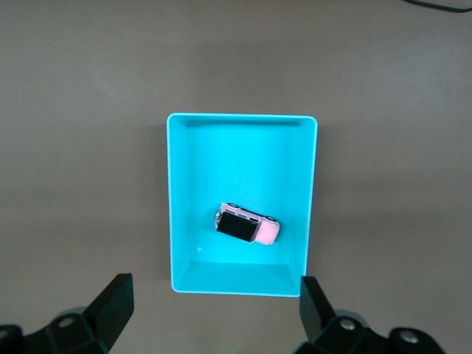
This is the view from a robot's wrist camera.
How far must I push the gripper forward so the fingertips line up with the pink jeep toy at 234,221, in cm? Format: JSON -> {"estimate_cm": 36.9}
